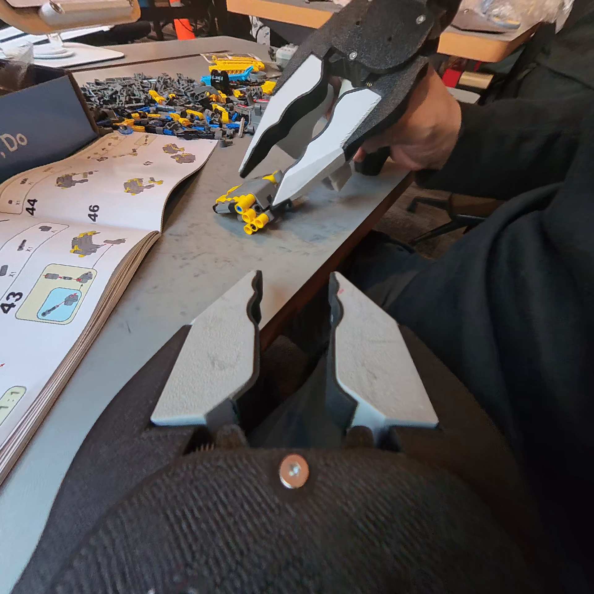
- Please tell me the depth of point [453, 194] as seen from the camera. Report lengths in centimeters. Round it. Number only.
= 35
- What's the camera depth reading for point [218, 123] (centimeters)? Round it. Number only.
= 32
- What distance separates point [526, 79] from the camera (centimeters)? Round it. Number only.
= 77
